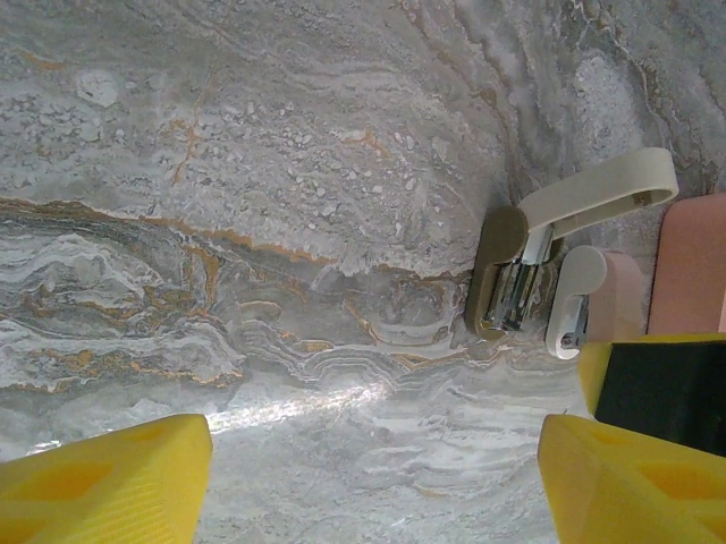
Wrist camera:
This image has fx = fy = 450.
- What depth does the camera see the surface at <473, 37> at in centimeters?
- 18.6 centimetres
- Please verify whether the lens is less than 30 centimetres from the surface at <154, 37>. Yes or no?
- Yes
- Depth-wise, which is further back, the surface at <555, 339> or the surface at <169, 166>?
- The surface at <555, 339>
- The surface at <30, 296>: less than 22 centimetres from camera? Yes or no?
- Yes
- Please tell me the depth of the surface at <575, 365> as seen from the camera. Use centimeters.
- 27.3 centimetres
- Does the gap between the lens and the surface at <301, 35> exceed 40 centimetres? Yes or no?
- No
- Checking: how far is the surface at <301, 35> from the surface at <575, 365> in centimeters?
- 23.8 centimetres
